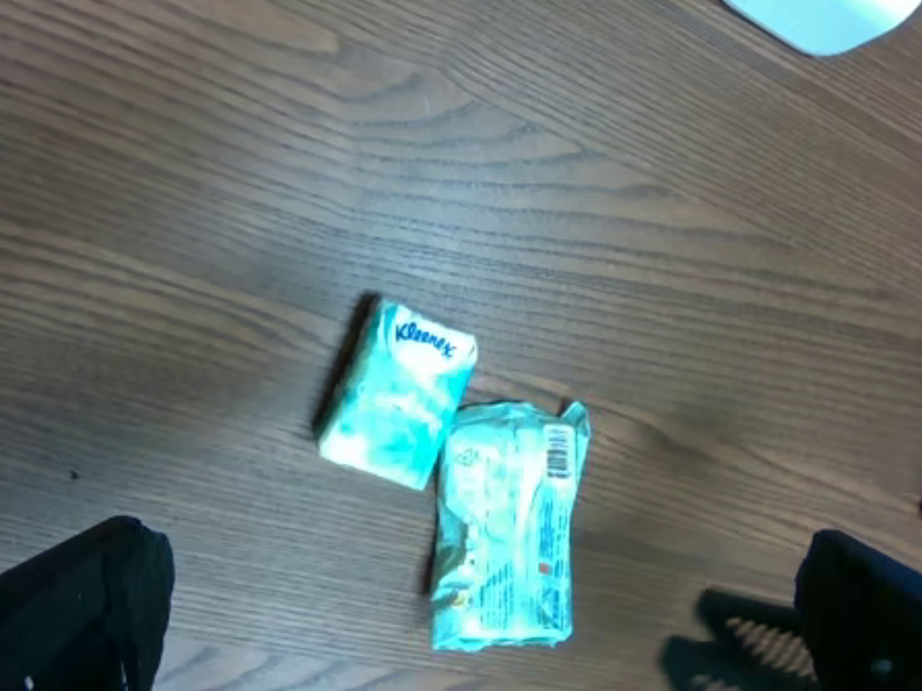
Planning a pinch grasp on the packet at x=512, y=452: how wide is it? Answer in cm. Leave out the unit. 6.3
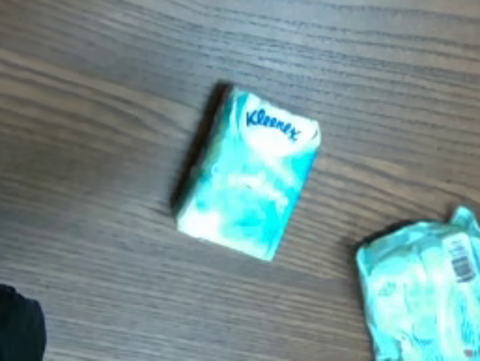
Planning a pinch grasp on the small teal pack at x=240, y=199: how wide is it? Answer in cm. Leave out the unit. 5.1
